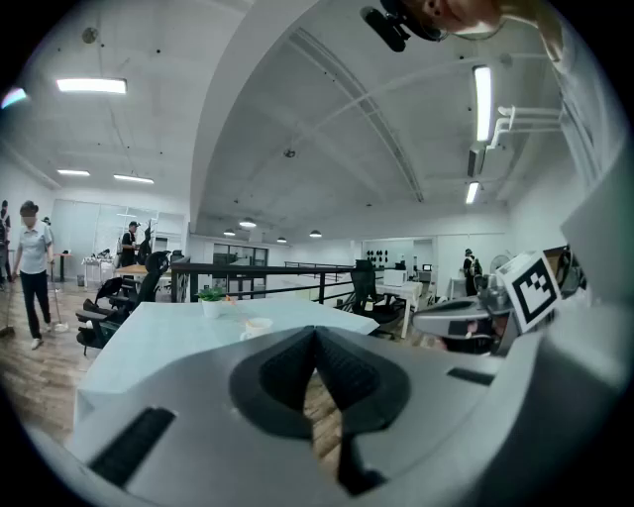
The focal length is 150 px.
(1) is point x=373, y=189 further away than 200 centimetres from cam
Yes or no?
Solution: Yes
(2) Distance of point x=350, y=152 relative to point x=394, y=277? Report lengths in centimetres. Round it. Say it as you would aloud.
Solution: Two hundred seventy-seven centimetres
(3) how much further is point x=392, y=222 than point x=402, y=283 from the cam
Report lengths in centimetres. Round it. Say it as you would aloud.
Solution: Three hundred twenty-two centimetres
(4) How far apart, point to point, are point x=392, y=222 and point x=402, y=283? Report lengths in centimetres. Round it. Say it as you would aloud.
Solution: Three hundred ninety-six centimetres
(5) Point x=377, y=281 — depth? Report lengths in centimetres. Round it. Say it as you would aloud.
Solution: Two hundred thirty-six centimetres
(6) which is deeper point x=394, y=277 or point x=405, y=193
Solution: Point x=405, y=193
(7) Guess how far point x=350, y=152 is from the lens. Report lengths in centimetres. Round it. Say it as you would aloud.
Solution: Two hundred eighty-nine centimetres
